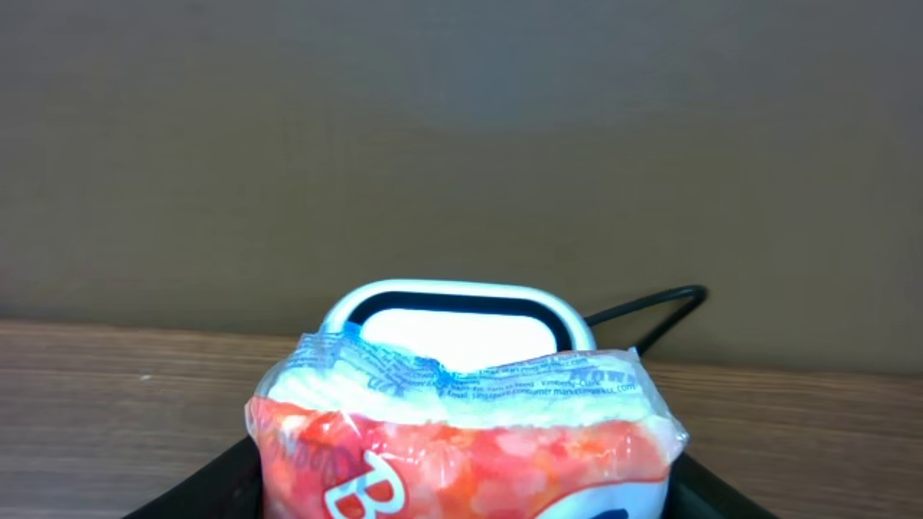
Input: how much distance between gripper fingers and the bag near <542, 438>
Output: Approximately 33 mm.
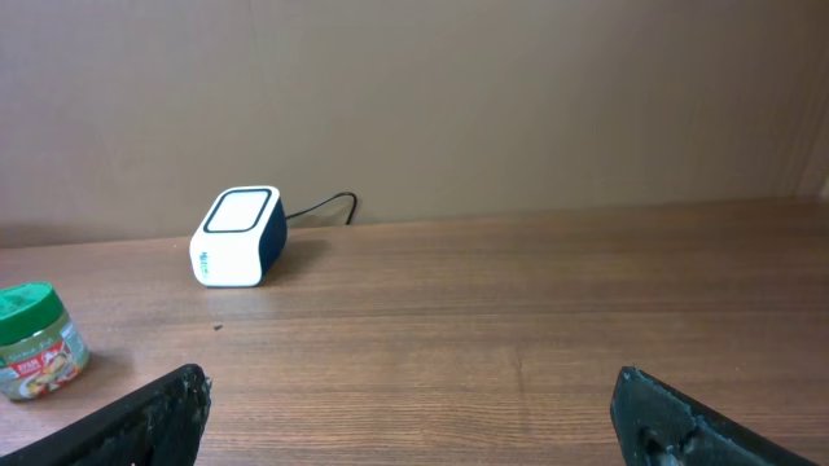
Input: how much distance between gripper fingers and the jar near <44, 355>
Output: Approximately 414 mm.
